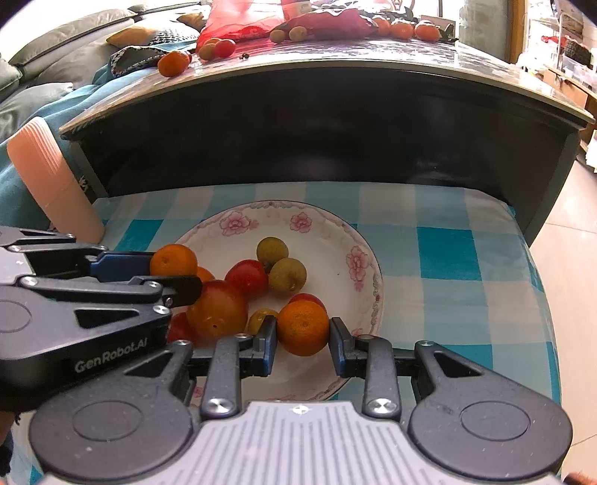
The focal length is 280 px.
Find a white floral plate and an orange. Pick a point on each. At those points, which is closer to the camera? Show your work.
White floral plate: pixel (338, 260), depth ≈ 21.5 cm
Orange: pixel (303, 324), depth ≈ 13.4 cm
Depths: 13.4 < 21.5
Closer to the camera: orange
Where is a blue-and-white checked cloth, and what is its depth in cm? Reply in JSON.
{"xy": [463, 285], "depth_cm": 19.8}
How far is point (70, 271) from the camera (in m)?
0.118
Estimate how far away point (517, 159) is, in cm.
20.3
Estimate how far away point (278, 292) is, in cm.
20.3
